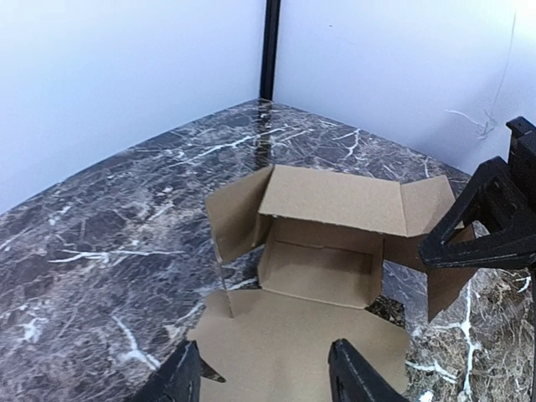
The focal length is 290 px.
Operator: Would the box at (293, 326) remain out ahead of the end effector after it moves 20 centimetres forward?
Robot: No
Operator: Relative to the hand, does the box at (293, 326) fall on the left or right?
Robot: right
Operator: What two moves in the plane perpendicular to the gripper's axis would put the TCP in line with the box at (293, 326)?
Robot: 2.6 centimetres to the right / 11.4 centimetres down
